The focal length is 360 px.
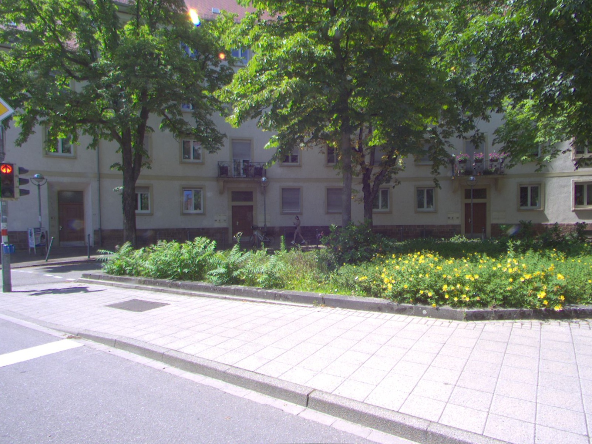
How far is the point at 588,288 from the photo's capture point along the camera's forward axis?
481 cm

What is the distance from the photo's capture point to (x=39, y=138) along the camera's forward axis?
20.0 meters

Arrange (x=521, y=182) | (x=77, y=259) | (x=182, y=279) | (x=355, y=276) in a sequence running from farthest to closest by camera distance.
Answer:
1. (x=521, y=182)
2. (x=77, y=259)
3. (x=182, y=279)
4. (x=355, y=276)

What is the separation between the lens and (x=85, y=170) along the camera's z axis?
20.9 m

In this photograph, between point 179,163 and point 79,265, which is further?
point 179,163

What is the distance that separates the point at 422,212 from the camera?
23783mm

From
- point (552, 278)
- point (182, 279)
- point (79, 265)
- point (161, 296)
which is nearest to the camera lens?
point (552, 278)

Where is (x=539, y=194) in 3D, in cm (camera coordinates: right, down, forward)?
(1534, -164, 2215)

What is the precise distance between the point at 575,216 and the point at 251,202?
20.0 m

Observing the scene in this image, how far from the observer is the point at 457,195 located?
23.4m

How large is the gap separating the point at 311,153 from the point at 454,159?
8.89 meters

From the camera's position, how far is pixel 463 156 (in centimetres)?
2305

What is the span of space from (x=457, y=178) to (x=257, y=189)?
12.7 metres

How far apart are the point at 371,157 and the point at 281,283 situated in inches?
574

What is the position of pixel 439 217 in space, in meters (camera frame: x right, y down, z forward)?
(9.52, -0.28, 23.60)

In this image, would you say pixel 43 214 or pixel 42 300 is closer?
pixel 42 300

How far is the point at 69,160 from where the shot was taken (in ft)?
67.4

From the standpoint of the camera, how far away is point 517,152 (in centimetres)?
1835

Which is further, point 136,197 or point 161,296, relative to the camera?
point 136,197

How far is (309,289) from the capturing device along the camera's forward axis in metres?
6.67

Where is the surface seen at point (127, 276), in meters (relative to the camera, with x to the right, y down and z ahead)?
(-4.29, 1.33, 9.47)

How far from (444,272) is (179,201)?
65.1ft

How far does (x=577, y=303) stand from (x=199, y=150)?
22.0m
